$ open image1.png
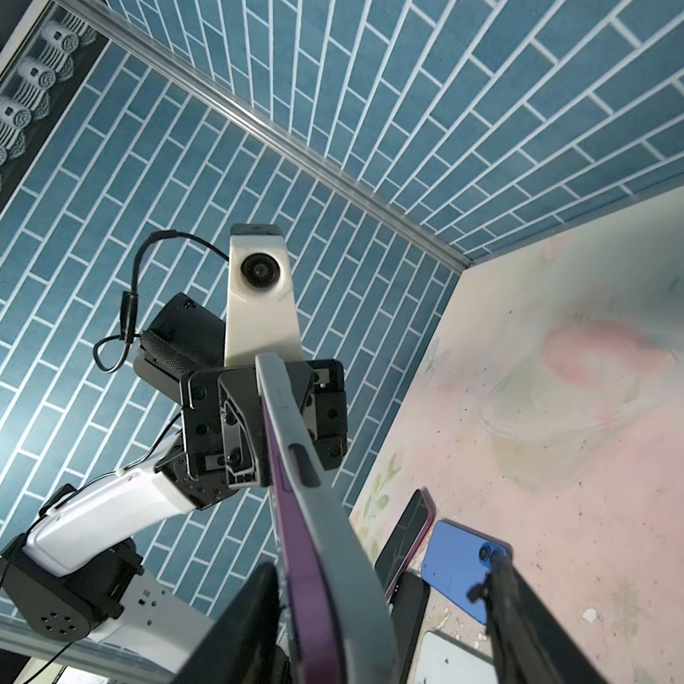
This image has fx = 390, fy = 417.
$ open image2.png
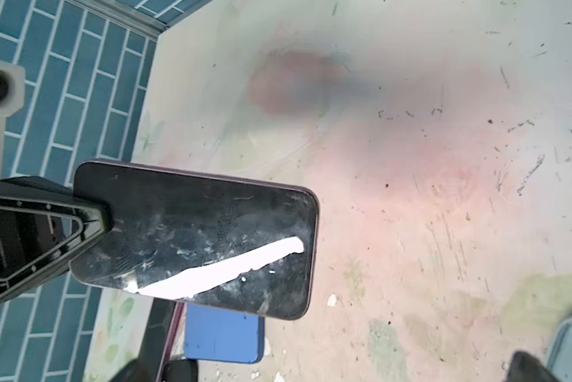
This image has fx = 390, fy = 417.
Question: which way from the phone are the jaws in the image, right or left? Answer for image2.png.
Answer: right

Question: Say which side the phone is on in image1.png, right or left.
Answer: right

